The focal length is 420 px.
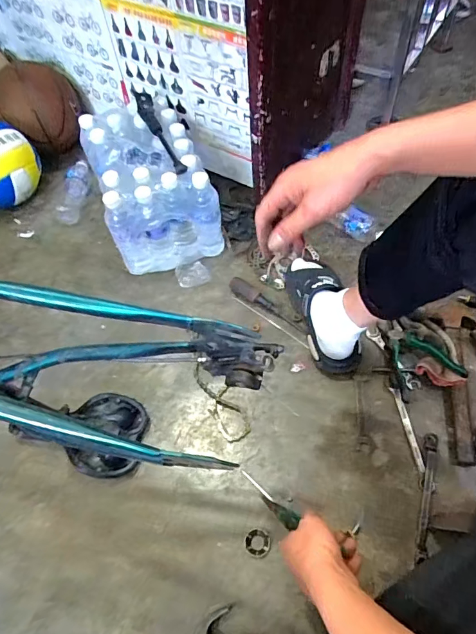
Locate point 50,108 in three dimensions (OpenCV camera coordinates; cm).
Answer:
(-49.7, -55.3, 111.5)

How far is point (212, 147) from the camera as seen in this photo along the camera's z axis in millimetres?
1066

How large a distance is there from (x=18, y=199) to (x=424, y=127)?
3.341 ft

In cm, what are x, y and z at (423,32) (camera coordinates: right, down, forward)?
(52.6, -80.7, 117.5)

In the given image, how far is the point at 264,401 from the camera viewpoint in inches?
32.01

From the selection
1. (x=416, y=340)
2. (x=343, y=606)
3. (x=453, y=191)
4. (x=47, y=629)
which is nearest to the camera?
(x=343, y=606)

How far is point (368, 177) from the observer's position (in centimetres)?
39.9

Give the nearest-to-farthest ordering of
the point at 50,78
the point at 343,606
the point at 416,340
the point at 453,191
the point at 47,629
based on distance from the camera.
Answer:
the point at 343,606 < the point at 453,191 < the point at 47,629 < the point at 416,340 < the point at 50,78

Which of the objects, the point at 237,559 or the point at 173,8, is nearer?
the point at 237,559

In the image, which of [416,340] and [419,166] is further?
[416,340]

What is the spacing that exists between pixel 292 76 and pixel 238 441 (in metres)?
0.809

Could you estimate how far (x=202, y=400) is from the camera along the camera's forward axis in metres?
0.820

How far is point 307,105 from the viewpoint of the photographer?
96.7 cm

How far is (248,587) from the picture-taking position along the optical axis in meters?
0.655

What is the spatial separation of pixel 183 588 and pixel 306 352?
464 mm

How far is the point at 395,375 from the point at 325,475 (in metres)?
0.239

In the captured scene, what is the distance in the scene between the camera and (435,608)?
37.4 cm

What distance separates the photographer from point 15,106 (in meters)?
1.088

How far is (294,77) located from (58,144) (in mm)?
663

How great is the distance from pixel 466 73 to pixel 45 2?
1381 millimetres

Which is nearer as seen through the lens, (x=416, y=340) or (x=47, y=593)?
(x=47, y=593)

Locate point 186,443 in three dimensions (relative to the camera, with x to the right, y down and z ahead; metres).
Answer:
(-0.097, 0.238, 0.792)

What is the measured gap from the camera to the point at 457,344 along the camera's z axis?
81.8 cm
